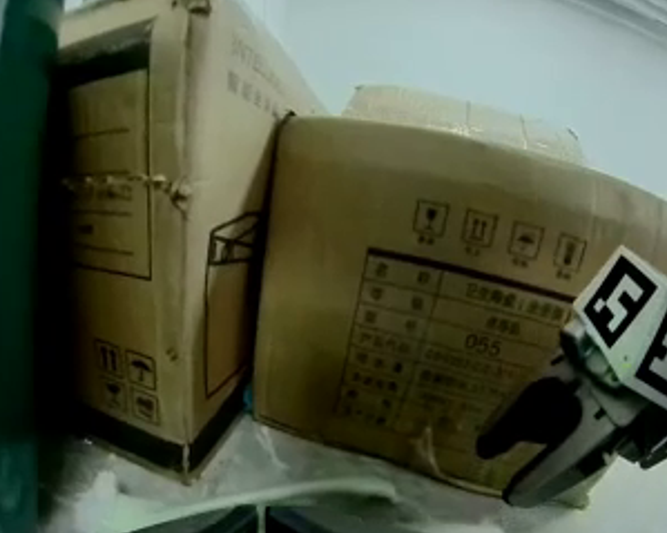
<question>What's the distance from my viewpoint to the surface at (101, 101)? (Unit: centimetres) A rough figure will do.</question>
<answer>The depth is 26 cm.</answer>
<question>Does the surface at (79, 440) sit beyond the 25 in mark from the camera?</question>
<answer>No</answer>
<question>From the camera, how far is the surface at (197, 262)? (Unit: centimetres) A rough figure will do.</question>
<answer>It's about 30 cm away.</answer>
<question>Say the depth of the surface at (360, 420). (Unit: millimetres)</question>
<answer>Looks like 447 mm.</answer>
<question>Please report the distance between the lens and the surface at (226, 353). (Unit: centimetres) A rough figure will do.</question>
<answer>It's 40 cm away.</answer>
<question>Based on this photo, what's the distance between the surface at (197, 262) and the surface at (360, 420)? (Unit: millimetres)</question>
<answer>It's about 316 mm.</answer>
